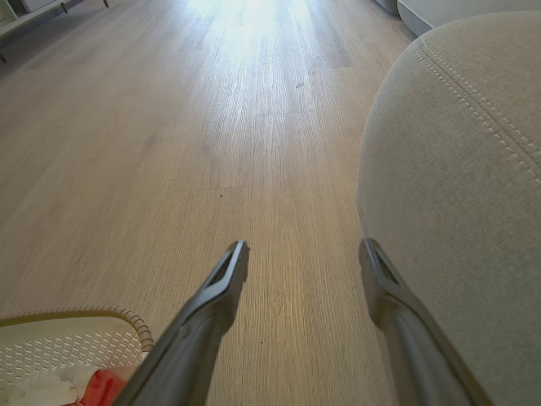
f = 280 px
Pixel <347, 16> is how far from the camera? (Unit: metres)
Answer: 1.382m
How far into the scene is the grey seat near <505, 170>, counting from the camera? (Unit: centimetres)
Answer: 13.1cm
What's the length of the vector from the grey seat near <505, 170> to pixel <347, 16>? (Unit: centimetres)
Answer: 159.4cm
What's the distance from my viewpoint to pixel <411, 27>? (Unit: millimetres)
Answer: 1056mm
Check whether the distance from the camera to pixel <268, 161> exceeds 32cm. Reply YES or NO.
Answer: YES
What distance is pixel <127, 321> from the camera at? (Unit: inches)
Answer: 12.6in
